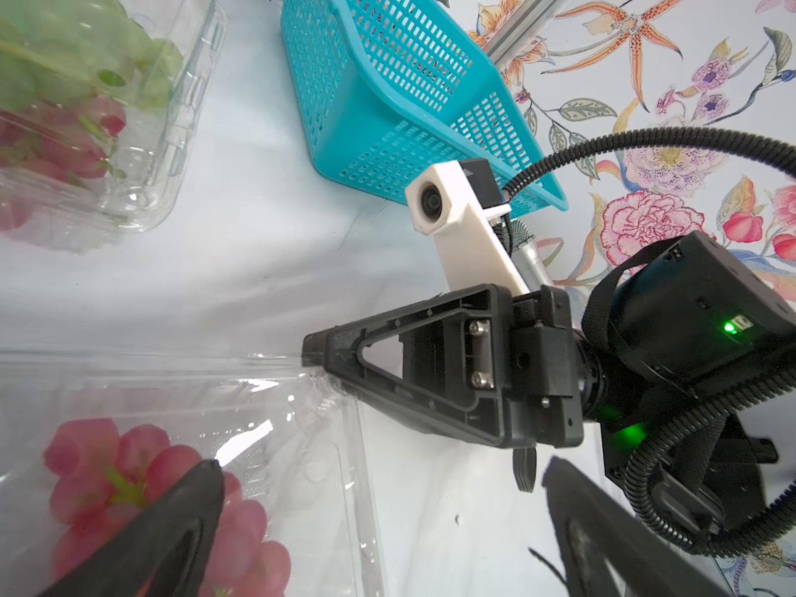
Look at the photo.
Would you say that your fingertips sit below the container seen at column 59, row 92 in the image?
yes

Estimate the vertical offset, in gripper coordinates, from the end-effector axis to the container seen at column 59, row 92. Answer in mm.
up 94 millimetres

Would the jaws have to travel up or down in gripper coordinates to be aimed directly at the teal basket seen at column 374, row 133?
up

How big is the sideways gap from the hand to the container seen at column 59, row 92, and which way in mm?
left 124 millimetres

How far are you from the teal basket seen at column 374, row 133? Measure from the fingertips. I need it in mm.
212 millimetres

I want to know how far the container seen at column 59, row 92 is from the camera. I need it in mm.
126 millimetres

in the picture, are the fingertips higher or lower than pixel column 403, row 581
higher

